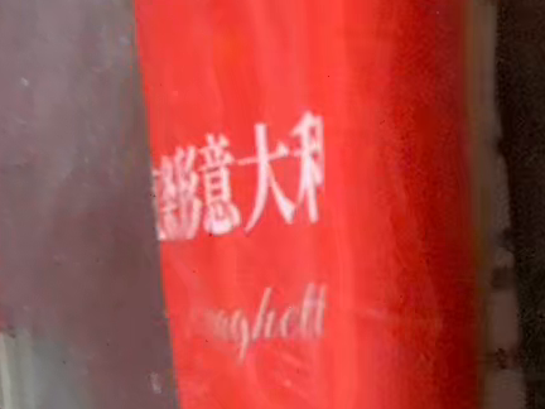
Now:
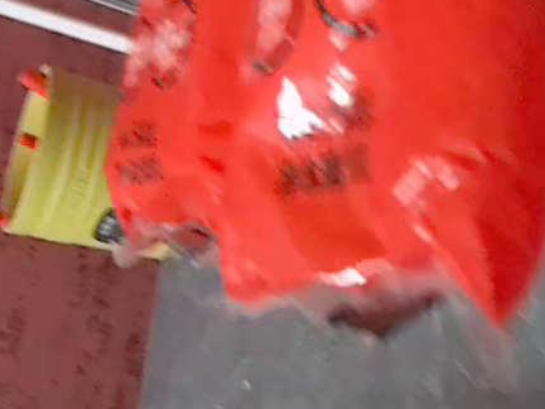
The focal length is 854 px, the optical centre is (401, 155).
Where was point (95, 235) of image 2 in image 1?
out of view
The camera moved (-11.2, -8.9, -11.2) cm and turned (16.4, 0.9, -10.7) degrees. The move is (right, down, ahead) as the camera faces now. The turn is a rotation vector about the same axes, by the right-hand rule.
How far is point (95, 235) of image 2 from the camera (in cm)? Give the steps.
Same point in image 1: out of view, so can't triangulate
Depth ≈ 60.0 cm
